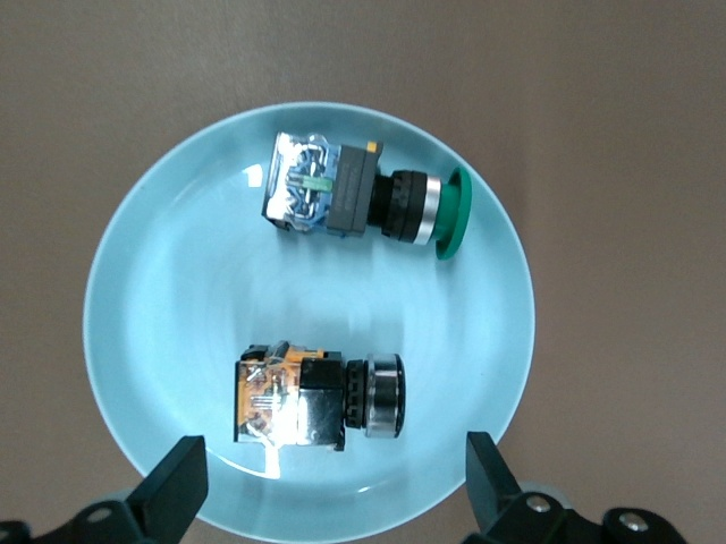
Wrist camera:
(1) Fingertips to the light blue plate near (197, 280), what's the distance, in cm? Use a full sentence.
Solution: From the end effector fingertips to the light blue plate near (197, 280) it is 9.1 cm.
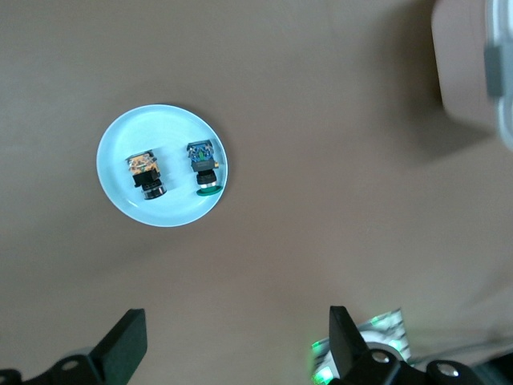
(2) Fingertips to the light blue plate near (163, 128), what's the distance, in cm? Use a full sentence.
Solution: From the end effector fingertips to the light blue plate near (163, 128) it is 34.9 cm.
